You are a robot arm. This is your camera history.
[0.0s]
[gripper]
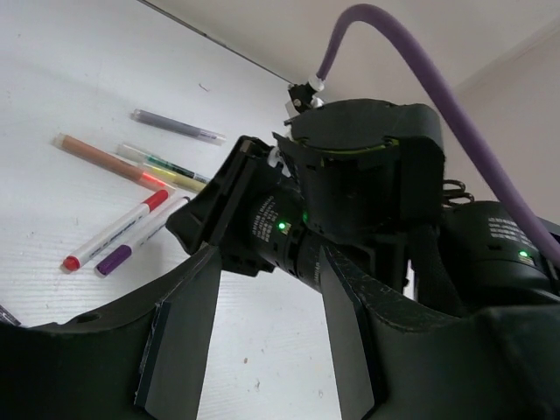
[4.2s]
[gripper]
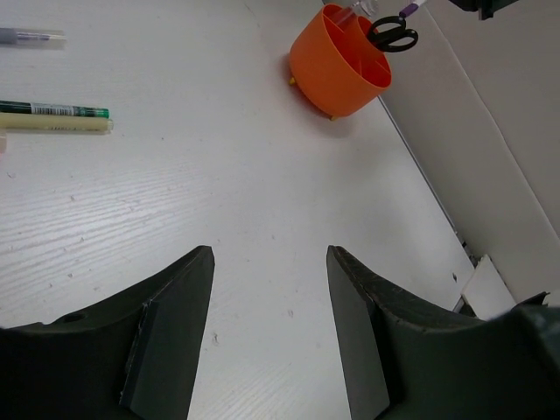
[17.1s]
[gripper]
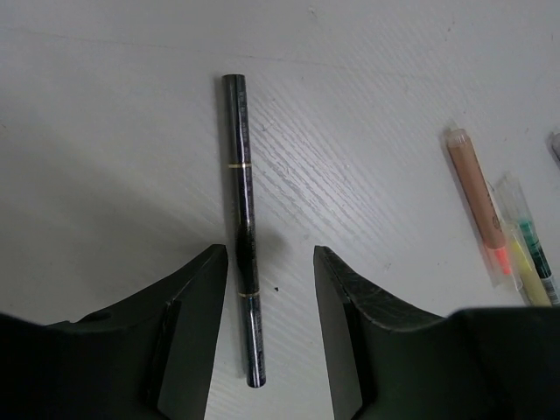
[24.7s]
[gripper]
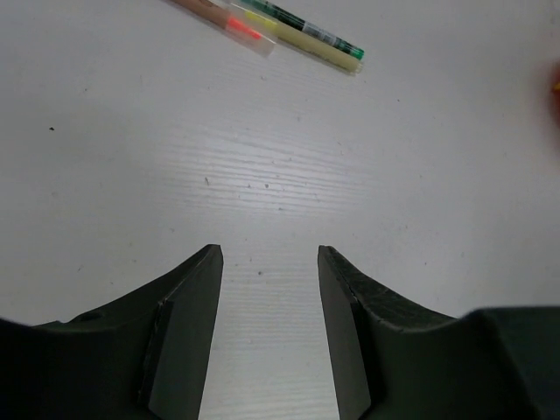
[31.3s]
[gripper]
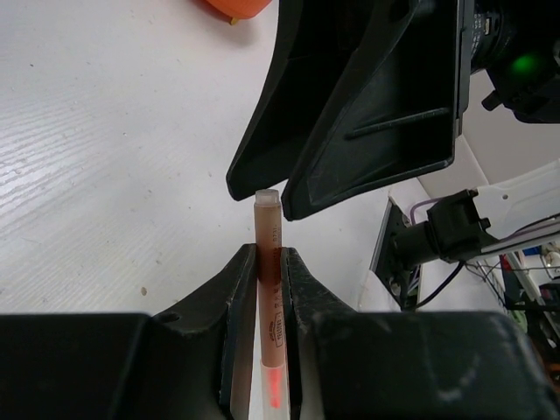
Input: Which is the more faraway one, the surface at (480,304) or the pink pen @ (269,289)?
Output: Between the surface at (480,304) and the pink pen @ (269,289), the one lying at greater depth is the surface at (480,304).
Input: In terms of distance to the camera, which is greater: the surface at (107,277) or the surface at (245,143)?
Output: In terms of distance to the camera, between the surface at (107,277) and the surface at (245,143) the larger belongs to the surface at (107,277).
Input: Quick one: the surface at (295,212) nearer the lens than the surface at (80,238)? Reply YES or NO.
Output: YES.
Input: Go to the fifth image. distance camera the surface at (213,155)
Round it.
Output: From the lens, the surface at (213,155) is about 13 in away.
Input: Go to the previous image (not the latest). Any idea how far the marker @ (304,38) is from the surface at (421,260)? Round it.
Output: The straight-line distance between the marker @ (304,38) and the surface at (421,260) is 8 in.
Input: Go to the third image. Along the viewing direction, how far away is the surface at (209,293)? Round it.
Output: The z-distance from the camera to the surface at (209,293) is 5 in.
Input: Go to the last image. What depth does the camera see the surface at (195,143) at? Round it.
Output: Relative to the camera, the surface at (195,143) sits at a depth of 13 in.
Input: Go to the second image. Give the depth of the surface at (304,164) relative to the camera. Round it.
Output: From where the picture was taken, the surface at (304,164) is about 18 in away.
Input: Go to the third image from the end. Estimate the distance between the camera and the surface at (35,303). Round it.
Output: The camera's distance to the surface at (35,303) comes out to 5 in.
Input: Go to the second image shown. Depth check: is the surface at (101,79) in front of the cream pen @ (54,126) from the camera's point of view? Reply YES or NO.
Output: NO.
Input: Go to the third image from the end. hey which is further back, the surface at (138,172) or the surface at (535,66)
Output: Measured from the camera, the farther of the surface at (138,172) and the surface at (535,66) is the surface at (535,66).
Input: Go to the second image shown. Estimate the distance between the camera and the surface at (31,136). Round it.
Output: The depth of the surface at (31,136) is 10 in.
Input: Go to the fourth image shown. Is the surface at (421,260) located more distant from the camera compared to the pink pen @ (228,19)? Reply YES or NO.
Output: YES.
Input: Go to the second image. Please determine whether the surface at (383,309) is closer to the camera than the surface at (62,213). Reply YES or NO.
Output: YES.
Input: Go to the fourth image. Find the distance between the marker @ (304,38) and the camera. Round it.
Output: The distance from the camera to the marker @ (304,38) is 11 in.
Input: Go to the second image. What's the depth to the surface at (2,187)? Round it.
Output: Measured from the camera, the surface at (2,187) is 9 in away.
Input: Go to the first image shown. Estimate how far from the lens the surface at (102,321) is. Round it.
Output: Seen from the camera, the surface at (102,321) lies at a depth of 3 in.
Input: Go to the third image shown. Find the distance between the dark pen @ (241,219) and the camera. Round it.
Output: From the lens, the dark pen @ (241,219) is about 6 in away.
